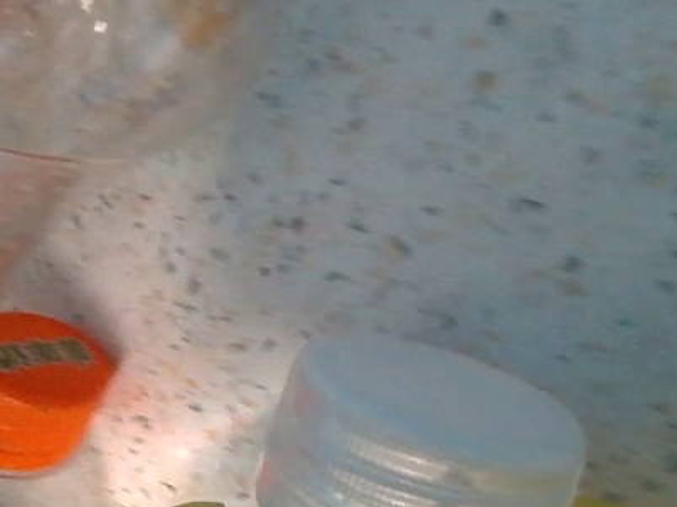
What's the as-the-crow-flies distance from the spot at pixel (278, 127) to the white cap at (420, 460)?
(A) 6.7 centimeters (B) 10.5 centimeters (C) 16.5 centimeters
A
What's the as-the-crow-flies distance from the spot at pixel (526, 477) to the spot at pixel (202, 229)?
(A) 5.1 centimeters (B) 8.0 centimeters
B
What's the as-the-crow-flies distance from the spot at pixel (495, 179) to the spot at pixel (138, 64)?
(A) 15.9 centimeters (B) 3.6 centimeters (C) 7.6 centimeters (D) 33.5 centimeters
C
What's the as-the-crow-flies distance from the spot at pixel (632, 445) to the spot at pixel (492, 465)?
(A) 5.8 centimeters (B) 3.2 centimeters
B
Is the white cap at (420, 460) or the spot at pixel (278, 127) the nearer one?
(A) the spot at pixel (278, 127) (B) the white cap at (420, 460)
B
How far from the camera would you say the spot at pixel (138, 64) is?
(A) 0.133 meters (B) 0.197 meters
A
